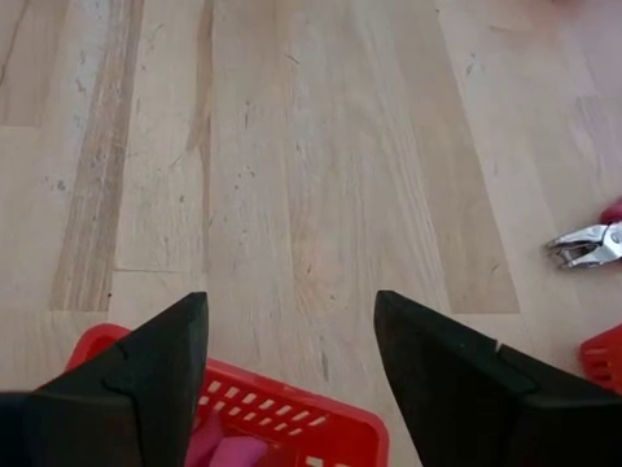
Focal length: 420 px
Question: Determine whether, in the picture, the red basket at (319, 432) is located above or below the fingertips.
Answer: In the picture, the red basket at (319, 432) is below the fingertips.

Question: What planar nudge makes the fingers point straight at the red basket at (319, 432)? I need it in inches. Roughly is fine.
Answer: Move 1 inch to the right and 3 inches down.

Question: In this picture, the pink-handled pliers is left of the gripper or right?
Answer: I'm going with right.

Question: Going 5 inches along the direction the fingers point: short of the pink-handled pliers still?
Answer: Yes

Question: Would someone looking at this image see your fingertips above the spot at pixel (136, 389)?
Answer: Yes.

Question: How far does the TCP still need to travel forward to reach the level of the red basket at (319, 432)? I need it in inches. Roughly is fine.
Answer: 1 inch from the fingertips.

